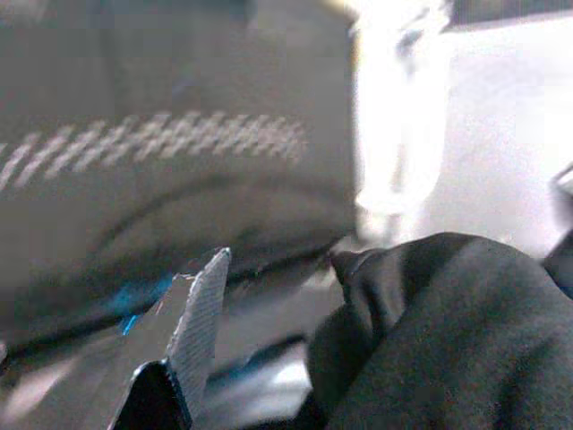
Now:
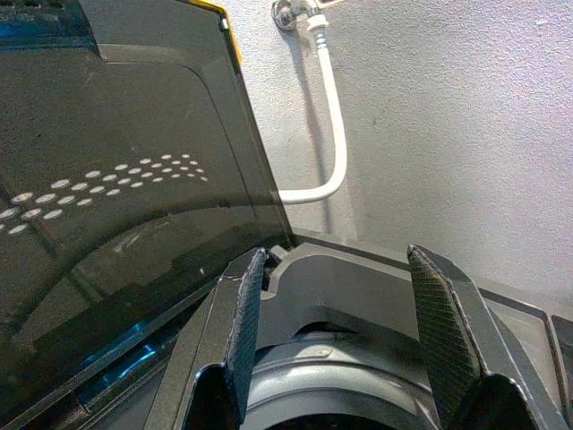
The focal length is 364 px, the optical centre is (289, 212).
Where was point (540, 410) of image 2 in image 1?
out of view
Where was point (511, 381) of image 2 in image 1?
on the gripper
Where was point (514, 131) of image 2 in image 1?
out of view
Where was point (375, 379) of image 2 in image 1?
hidden
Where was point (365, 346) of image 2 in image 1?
hidden
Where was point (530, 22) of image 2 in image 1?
out of view
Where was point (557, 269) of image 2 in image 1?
out of view
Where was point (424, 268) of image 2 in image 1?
on the gripper
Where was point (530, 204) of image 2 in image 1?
out of view
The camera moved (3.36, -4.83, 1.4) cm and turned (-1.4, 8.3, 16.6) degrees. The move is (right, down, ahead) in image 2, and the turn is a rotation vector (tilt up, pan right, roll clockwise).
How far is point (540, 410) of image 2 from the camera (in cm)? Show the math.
In image 1: out of view, so can't triangulate
Depth by eye ≈ 6.1 cm
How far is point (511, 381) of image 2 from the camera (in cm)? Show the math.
In image 1: it moves with the camera, so can't triangulate
Depth by eye ≈ 6.4 cm
